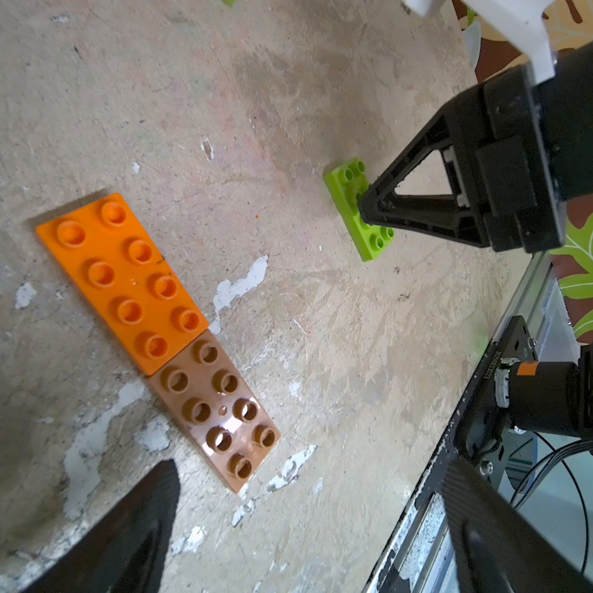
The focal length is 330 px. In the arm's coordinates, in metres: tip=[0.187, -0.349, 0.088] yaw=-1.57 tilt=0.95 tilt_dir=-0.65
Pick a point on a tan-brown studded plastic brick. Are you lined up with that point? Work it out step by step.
Tan-brown studded plastic brick: at (220, 415)
Spot straight below the gripper: (221, 446)
Error right in the image: about 0.000 m
Error up in the image: about 0.012 m
Image right, in the arm's axes = (cos(yaw), sin(yaw)) = (cos(-1.57), sin(-1.57)) = (0.001, -1.000)
Image up, in the arm's axes = (-sin(yaw), cos(yaw)) = (1.000, 0.001)
Move = error right * image right + error up * image up = 0.000 * (0.001, -1.000) + 0.012 * (1.000, 0.001) = (0.012, 0.000) m
New position = tip + move = (0.187, -0.349) + (0.012, 0.000) = (0.199, -0.349) m
Distance to move = sqrt(0.012^2 + 0.000^2) = 0.012 m
Lined up (within 0.02 m)? 0.012 < 0.02, so yes
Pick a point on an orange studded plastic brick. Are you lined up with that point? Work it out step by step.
Orange studded plastic brick: at (125, 280)
Spot straight below the gripper: (221, 446)
Error right in the image: about -0.043 m
Error up in the image: about 0.061 m
Image right, in the arm's axes = (cos(yaw), sin(yaw)) = (cos(-1.57), sin(-1.57)) = (0.001, -1.000)
Image up, in the arm's axes = (-sin(yaw), cos(yaw)) = (1.000, 0.001)
Move = error right * image right + error up * image up = -0.043 * (0.001, -1.000) + 0.061 * (1.000, 0.001) = (0.061, 0.043) m
New position = tip + move = (0.187, -0.349) + (0.061, 0.043) = (0.248, -0.306) m
Distance to move = sqrt(0.061^2 + 0.043^2) = 0.075 m
Lined up (within 0.02 m)? 0.075 >= 0.02, so no
